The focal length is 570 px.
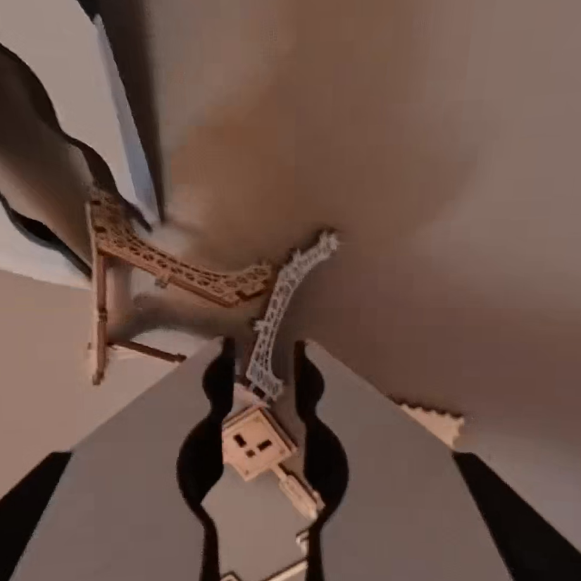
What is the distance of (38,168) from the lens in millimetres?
194

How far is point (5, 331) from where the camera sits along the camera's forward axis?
0.672 ft

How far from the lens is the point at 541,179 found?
19.5 cm

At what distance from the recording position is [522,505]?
8.3 cm

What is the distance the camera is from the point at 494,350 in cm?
20.7

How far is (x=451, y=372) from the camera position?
0.685 ft

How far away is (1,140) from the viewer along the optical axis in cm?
19.2
